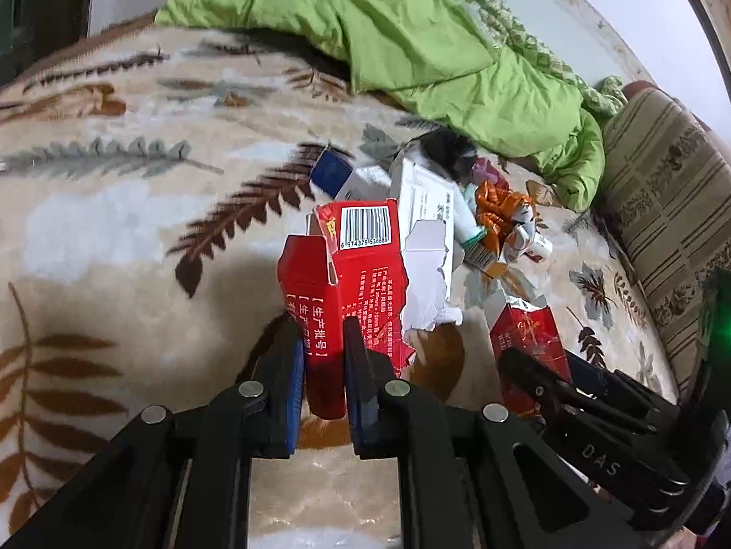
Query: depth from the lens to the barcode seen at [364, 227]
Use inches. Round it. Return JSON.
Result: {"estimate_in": 5}
